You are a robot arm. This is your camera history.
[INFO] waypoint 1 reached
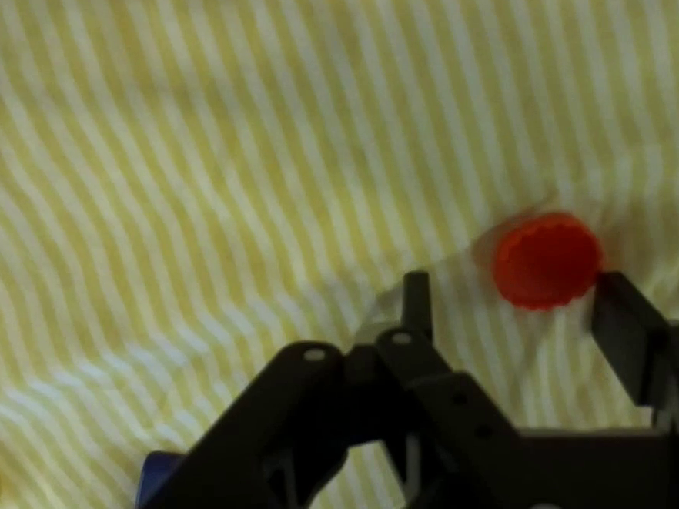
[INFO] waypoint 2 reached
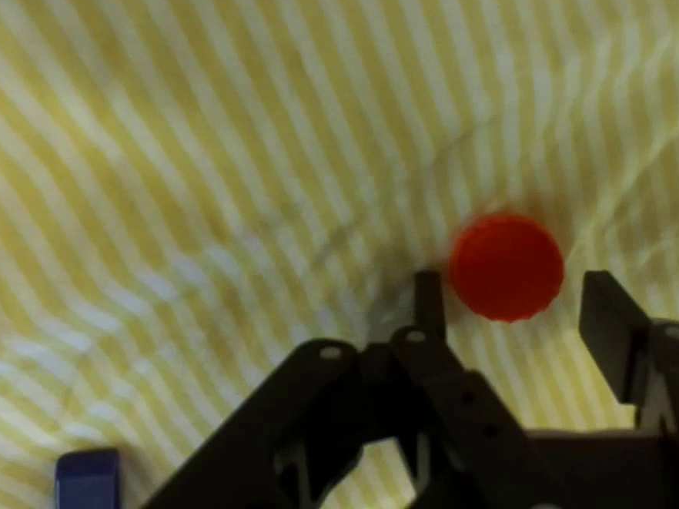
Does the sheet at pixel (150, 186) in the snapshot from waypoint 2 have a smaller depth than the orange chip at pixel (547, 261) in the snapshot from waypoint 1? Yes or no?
Yes.
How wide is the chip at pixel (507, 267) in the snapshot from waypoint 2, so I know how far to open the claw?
3.3 centimeters.
